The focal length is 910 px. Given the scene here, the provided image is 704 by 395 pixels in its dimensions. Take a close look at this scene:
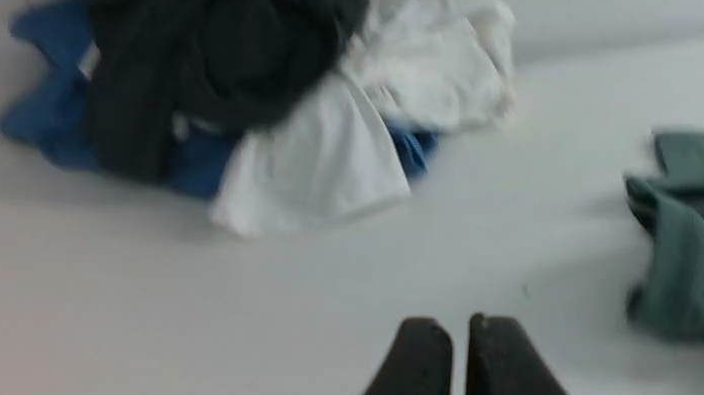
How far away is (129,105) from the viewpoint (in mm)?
674

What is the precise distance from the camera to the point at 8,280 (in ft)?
2.090

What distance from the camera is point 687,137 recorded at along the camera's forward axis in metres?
0.643

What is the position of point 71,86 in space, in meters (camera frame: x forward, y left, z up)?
(0.744, 0.221, 0.089)

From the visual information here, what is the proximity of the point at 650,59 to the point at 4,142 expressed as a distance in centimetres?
57.9

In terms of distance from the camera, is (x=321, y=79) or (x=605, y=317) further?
(x=321, y=79)

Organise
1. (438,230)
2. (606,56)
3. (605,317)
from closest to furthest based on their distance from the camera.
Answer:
(605,317) < (438,230) < (606,56)

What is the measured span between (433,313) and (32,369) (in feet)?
0.763

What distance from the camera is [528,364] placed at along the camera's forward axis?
0.326 feet

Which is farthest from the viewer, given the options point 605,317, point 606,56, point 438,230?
point 606,56

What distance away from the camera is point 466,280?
1.835 ft

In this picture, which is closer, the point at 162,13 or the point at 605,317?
the point at 605,317

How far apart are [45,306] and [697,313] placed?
39.7 centimetres

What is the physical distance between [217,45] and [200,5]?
0.033m

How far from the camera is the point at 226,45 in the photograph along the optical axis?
0.654 metres

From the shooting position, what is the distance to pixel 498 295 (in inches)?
21.38

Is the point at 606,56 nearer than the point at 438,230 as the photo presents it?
No

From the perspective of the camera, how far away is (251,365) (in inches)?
20.65

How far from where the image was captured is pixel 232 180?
0.642 metres

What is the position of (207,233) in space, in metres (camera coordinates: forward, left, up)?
(0.651, 0.100, -0.025)

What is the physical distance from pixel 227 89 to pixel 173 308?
6.42 inches

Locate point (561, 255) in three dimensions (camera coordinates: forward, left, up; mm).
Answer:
(567, -132, -37)

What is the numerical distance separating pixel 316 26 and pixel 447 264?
0.653 ft
